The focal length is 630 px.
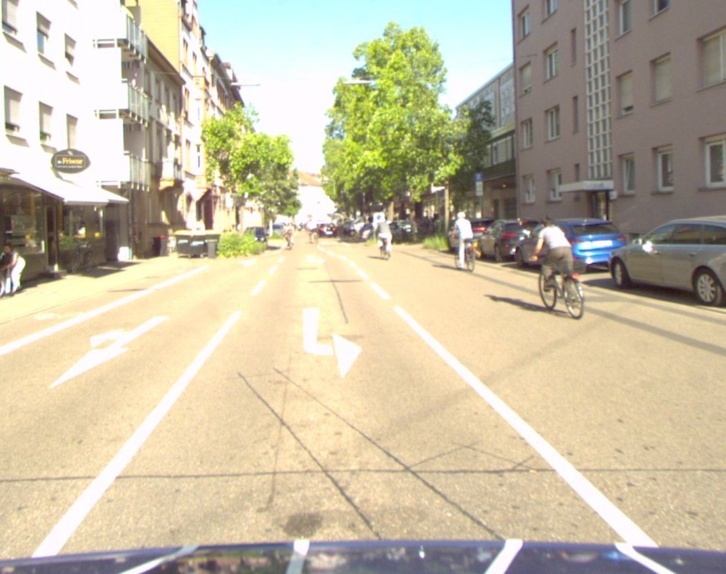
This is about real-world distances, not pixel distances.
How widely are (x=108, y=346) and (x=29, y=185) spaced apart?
9.34m

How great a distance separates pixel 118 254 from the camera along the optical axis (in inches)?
1081

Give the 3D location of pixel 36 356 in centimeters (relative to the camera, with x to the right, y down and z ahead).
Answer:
(-452, 95, 833)

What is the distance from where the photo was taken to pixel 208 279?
19137 millimetres

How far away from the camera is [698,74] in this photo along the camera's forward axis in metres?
17.9

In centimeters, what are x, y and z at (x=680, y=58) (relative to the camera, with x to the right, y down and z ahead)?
(908, -668, 1869)

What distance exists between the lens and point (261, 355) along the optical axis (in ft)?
26.2

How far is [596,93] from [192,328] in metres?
19.9

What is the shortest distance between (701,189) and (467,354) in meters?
13.5

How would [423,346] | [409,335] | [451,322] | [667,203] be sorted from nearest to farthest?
[423,346], [409,335], [451,322], [667,203]

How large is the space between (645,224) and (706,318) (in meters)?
11.2

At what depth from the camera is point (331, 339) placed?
8.97 metres

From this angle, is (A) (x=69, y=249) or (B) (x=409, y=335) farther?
(A) (x=69, y=249)

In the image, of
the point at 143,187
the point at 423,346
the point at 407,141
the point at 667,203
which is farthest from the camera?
the point at 407,141

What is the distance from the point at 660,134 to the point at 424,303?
11.9 metres

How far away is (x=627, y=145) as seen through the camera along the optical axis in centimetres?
2208

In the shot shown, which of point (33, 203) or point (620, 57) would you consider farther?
point (620, 57)

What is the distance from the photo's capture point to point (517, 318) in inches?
426

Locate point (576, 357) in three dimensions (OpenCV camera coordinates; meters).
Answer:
(2.50, 0.81, 7.96)

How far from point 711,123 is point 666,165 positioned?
3075 mm

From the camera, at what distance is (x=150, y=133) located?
31796 millimetres

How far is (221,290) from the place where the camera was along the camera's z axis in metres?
16.0

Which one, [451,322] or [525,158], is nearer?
[451,322]
